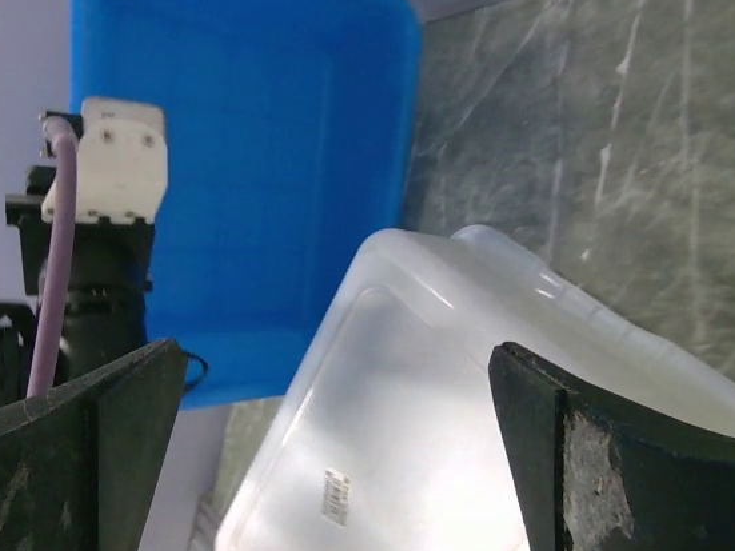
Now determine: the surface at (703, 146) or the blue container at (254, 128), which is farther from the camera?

The blue container at (254, 128) is deeper.

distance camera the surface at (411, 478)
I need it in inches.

13.3 in.

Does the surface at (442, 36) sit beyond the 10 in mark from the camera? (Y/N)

Y.

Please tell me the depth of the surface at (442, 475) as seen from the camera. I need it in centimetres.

Somewhere near 32.1 cm.

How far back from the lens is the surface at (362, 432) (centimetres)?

Its depth is about 37.8 cm.

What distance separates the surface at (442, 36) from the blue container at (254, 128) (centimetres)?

approx 23.5 cm

